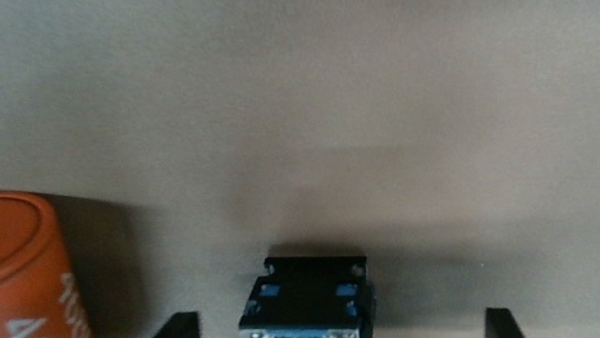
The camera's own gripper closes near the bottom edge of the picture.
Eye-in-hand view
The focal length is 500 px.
Question: L/R offset to the orange cylinder from the tips? [cm] Roughly is fine. Digits only. Use signs: + is right.
Answer: -8

Question: Could you estimate how far the orange cylinder is from the camera? [cm] Roughly is fine. Digits only.
Answer: 13

